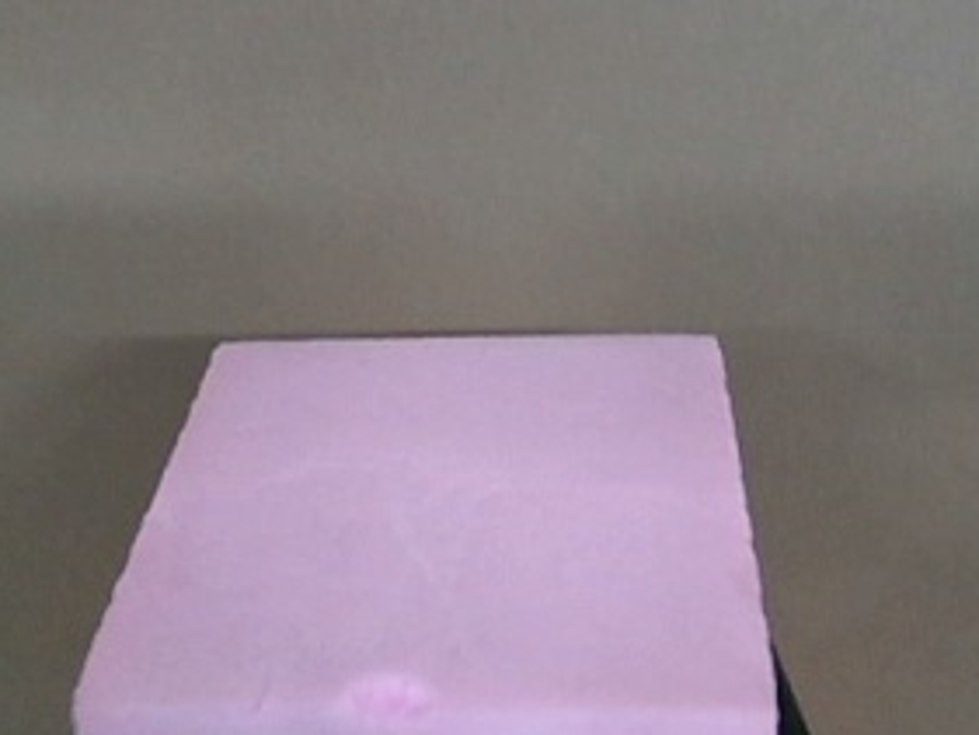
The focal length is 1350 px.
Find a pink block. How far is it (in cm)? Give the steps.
Position in the image: (426, 684)
Opposite edges: (81, 684), (771, 684)
Size in pixels = 771 - 81 = 690 px
Real size: about 6.2 cm
Depth = focal length * real size / size in pixels = 1350 * 6.2 / 690 = 12.1 cm
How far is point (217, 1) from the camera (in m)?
0.19
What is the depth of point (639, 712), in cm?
11.8
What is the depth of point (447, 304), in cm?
20.1
